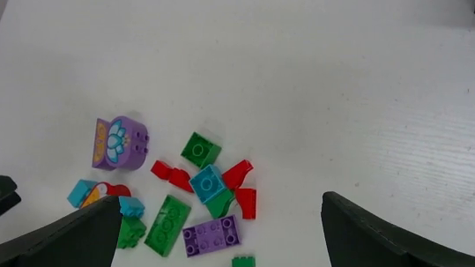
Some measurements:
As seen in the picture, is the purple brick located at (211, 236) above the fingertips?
no
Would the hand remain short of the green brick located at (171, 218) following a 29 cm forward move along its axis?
no
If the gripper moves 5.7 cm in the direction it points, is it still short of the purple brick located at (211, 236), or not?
yes
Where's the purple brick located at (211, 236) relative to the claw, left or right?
left
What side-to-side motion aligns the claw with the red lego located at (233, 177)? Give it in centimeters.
0.7 right
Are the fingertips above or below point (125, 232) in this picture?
above
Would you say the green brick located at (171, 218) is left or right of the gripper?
left
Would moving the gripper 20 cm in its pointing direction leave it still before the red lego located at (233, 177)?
no
